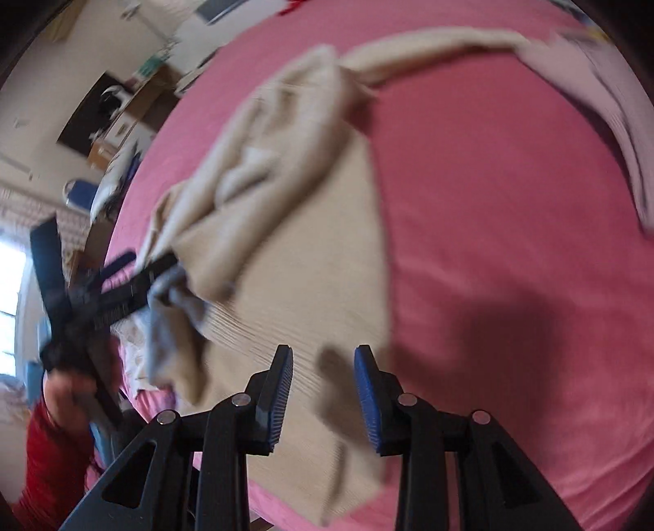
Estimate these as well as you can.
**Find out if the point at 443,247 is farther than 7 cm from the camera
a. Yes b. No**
a

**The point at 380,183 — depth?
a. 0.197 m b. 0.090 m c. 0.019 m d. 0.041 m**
a

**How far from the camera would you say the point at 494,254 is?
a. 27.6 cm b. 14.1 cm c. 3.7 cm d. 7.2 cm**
b

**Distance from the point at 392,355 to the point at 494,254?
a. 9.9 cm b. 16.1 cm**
a

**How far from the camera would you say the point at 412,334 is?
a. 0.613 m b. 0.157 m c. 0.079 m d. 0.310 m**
b

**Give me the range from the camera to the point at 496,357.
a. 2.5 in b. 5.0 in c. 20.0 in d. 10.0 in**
b

